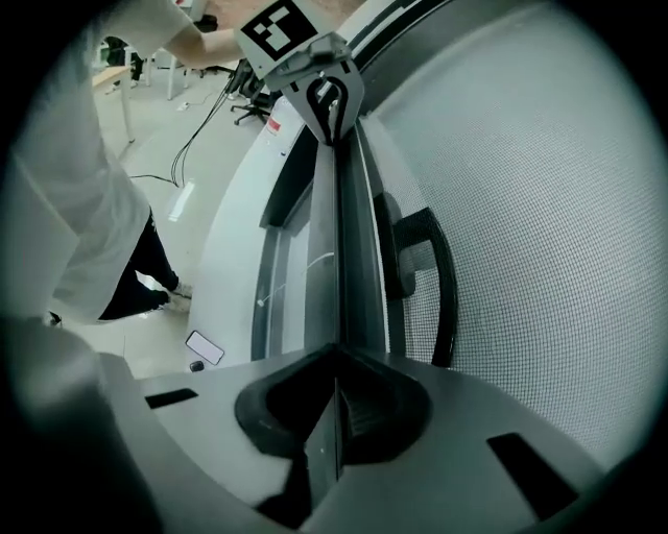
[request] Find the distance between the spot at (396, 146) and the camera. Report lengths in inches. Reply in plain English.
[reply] It's roughly 8.7 inches from the lens.
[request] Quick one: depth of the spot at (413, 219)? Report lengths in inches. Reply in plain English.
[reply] It's roughly 5.3 inches from the lens.
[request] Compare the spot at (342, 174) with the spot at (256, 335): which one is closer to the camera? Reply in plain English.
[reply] The spot at (342, 174), I think.
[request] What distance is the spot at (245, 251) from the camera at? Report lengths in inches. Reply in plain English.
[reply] The depth is 29.8 inches.
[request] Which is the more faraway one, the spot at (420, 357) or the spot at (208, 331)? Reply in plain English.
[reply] I'd go with the spot at (208, 331).
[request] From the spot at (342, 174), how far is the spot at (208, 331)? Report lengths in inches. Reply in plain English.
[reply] That's roughly 32.1 inches.
